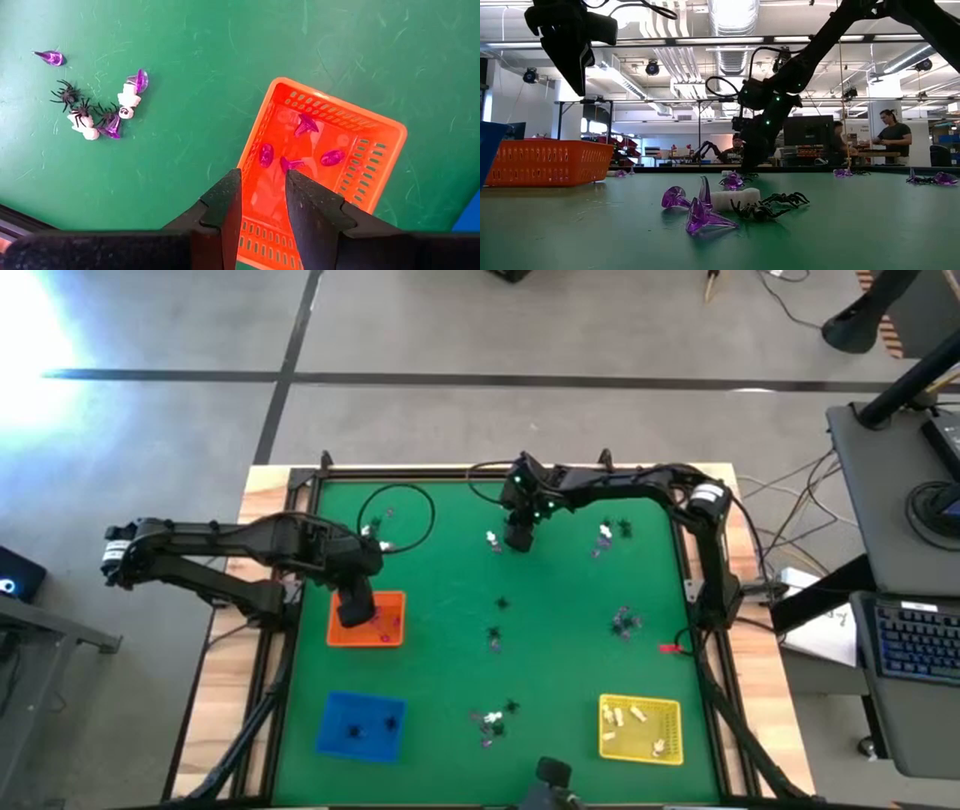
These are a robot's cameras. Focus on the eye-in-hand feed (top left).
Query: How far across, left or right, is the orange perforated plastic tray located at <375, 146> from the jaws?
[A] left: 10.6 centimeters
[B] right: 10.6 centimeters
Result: [B]
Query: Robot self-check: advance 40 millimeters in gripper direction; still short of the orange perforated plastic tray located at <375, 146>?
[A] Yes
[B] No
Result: [A]
